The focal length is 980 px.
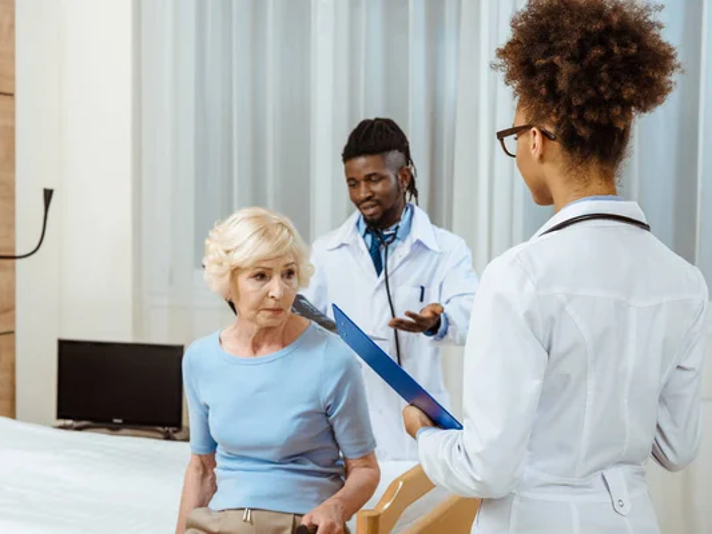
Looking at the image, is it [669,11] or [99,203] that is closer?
[669,11]

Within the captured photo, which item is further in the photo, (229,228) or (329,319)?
(329,319)

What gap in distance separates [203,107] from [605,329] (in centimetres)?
249

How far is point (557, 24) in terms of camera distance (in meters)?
1.25

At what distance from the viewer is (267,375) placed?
5.84 feet

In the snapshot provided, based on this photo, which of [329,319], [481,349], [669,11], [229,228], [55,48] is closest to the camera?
[481,349]

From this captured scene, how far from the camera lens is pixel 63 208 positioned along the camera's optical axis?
3.63 metres

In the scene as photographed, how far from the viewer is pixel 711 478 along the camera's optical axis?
116 inches

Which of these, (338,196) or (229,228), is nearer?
(229,228)

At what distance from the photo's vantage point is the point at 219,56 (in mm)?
3424

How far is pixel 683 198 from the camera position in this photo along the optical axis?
304 cm

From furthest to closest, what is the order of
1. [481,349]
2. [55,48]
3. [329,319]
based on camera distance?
1. [55,48]
2. [329,319]
3. [481,349]

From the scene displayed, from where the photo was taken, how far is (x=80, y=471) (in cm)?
251

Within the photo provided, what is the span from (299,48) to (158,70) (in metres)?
0.52

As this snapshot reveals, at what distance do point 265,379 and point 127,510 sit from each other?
67cm

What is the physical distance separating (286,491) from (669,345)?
0.78 m

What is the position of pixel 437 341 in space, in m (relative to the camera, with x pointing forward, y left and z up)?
(2.44, -0.20, -0.18)

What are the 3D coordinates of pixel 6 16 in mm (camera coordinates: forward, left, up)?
(3400, 1214, 869)

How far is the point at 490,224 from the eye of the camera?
10.4ft

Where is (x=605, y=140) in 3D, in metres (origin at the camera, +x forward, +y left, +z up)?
(1.25, -0.32, 0.16)

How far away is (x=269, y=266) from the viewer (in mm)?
1815

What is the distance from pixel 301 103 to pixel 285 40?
220 millimetres

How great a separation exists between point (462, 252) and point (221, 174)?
1.13 meters
